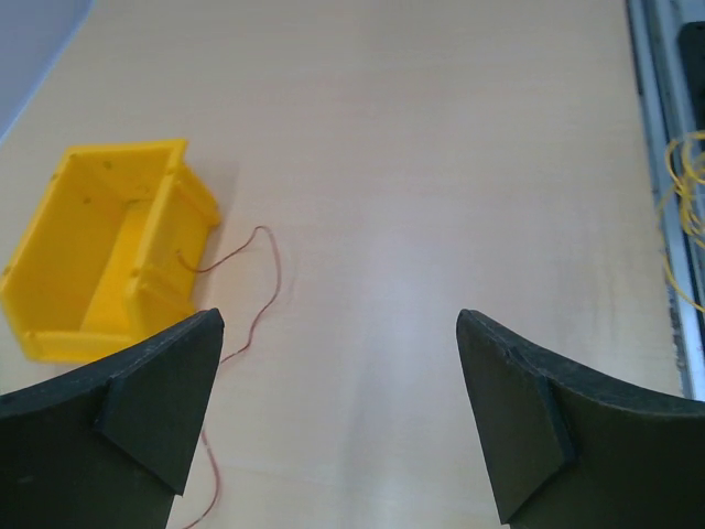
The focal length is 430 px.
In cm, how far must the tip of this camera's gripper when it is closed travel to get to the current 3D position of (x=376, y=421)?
17.1

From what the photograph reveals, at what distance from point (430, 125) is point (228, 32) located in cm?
31.0

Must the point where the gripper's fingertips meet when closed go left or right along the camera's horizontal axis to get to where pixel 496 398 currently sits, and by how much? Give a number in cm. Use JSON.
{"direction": "right", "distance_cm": 4.2}

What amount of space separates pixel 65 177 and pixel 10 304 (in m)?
0.113

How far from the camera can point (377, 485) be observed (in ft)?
0.909

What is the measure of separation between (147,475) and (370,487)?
0.211 meters

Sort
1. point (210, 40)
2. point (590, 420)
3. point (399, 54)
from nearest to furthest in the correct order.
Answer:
point (590, 420)
point (399, 54)
point (210, 40)

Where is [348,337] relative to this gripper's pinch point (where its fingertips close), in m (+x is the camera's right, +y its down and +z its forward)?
(0.001, 0.034, 0.176)

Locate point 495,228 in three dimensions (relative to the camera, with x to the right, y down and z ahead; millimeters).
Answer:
(111, -34, 344)

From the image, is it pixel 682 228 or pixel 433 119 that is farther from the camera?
pixel 433 119

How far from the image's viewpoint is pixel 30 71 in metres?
0.560

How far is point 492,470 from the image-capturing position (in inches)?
4.54

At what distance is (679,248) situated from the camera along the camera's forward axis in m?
0.308

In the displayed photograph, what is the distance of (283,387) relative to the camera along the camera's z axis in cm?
31.8

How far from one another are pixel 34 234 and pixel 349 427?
0.932ft

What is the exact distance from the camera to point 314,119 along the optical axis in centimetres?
43.6

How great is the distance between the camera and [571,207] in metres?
0.339

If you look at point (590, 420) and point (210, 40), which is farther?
point (210, 40)

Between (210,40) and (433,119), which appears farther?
(210,40)

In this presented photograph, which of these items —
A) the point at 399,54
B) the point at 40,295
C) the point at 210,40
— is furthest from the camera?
the point at 210,40

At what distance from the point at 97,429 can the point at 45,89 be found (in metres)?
0.653

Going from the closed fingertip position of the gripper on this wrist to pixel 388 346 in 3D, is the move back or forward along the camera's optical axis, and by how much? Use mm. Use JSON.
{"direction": "forward", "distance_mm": 167}

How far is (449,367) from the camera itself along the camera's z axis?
302 millimetres

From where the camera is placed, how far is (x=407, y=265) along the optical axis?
1.129ft

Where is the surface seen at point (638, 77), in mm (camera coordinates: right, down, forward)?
(255, -174, 385)

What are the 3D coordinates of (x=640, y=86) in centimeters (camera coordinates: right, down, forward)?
(25.4, -16.4, 38.0)

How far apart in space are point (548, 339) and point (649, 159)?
180 millimetres
